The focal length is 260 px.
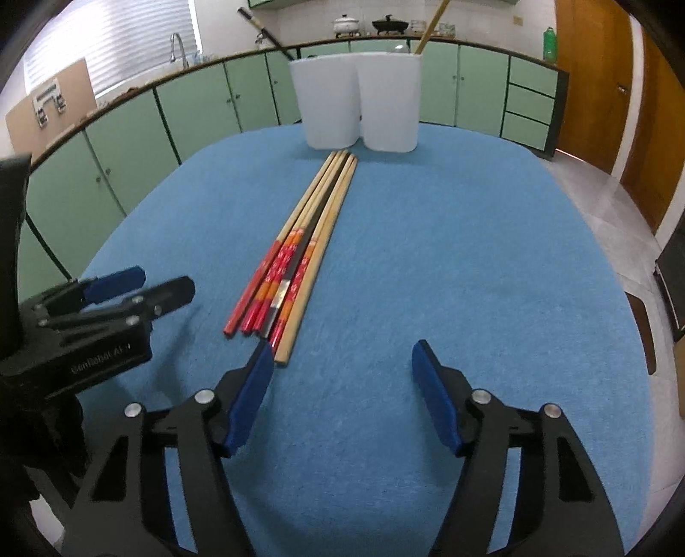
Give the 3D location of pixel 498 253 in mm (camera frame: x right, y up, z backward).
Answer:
(111, 19, -165)

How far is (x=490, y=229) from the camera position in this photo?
0.597 feet

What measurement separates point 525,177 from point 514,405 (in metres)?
0.268

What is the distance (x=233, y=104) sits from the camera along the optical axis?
1272 mm

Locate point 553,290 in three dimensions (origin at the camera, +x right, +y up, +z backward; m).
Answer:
(0.145, -0.007, -0.139)

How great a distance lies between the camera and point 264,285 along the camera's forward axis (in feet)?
0.516

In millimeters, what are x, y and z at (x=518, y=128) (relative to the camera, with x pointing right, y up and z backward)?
(1277, 1114, -1362)

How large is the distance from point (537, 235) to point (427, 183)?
11.3 centimetres

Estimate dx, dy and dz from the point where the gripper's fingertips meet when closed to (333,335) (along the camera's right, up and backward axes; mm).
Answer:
(-7, 7, -8)

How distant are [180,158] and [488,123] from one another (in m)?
2.068

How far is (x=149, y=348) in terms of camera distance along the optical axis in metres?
0.089

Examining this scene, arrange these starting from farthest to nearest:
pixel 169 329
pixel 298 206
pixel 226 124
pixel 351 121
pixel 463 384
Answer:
pixel 226 124 → pixel 351 121 → pixel 298 206 → pixel 169 329 → pixel 463 384

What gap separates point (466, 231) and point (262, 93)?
76.15 inches

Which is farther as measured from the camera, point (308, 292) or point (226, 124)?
point (226, 124)

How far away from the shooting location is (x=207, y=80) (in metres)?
1.030

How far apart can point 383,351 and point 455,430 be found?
2.67 inches

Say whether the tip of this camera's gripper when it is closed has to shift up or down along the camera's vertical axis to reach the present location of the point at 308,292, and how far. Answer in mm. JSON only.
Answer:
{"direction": "up", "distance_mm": 30}

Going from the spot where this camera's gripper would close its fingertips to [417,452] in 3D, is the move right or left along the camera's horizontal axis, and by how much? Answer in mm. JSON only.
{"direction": "right", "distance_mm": 31}

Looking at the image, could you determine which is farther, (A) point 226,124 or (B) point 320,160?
(A) point 226,124

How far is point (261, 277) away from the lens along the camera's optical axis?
0.164 metres

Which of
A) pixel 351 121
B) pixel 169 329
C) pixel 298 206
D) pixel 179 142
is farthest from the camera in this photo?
pixel 179 142

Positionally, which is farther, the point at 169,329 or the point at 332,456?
the point at 169,329

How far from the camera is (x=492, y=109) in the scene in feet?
4.503

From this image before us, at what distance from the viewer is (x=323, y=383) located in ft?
0.395

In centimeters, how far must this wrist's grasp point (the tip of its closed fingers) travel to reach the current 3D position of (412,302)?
4.8

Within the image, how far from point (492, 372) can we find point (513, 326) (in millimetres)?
33

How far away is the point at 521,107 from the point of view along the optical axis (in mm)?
1229
